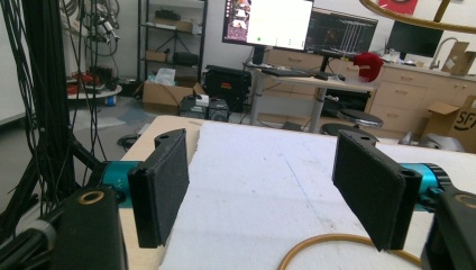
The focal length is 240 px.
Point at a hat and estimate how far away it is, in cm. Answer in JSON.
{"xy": [367, 60], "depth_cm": 166.9}
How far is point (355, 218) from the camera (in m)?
0.250
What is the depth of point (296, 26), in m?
1.739
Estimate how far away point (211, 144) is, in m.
0.377
